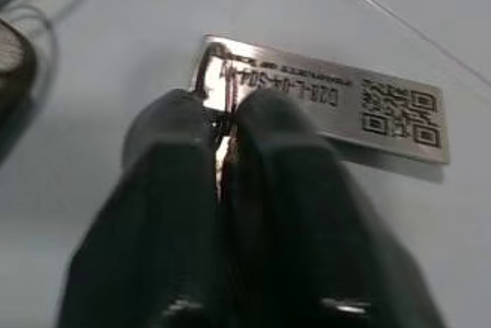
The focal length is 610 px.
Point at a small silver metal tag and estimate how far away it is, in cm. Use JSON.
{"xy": [325, 97], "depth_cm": 11.7}
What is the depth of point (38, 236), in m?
0.098
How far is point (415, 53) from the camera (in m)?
0.128
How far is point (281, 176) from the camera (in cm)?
7.6
